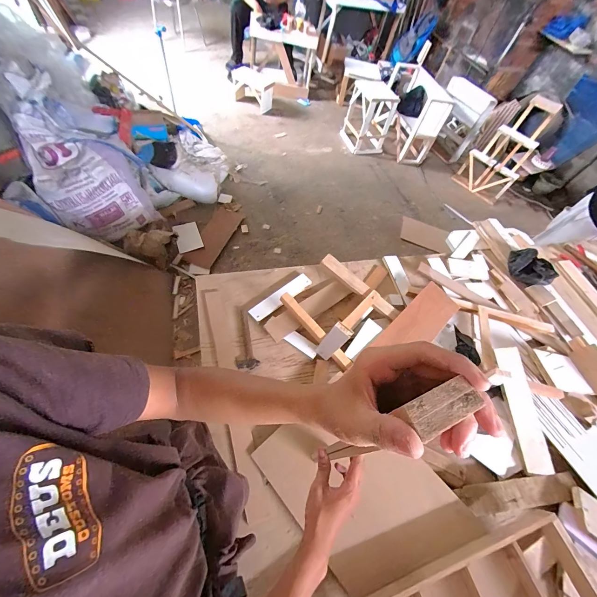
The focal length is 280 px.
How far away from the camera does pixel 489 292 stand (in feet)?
3.585

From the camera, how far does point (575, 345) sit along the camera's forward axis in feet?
3.368

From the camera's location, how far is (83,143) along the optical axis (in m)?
1.486

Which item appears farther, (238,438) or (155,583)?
(238,438)

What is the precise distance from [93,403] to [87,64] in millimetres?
2260

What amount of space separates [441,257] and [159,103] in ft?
7.592

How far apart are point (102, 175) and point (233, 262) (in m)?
0.858

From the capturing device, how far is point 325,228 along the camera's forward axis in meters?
2.184

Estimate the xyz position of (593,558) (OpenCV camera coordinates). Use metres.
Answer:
(0.674, 0.594, 0.645)

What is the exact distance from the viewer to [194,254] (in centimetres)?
198.7

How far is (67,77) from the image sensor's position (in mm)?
1672

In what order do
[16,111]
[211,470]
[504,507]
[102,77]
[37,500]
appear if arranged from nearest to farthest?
[37,500] < [211,470] < [504,507] < [16,111] < [102,77]

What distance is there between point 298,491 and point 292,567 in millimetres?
262

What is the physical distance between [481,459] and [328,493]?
0.564m

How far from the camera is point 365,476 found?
0.690 m

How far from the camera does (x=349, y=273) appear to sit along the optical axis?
95.3cm

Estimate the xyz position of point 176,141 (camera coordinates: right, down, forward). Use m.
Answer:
(-0.910, -1.169, 2.071)

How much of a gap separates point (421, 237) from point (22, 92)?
2.678m

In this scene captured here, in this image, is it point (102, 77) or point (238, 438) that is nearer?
point (238, 438)

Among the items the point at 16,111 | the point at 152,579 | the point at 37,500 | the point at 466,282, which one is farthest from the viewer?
the point at 16,111

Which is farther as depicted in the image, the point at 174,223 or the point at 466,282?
the point at 174,223

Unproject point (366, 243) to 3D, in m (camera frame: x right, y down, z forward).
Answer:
(0.549, -0.448, 2.242)

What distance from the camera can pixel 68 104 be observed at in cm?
178.8
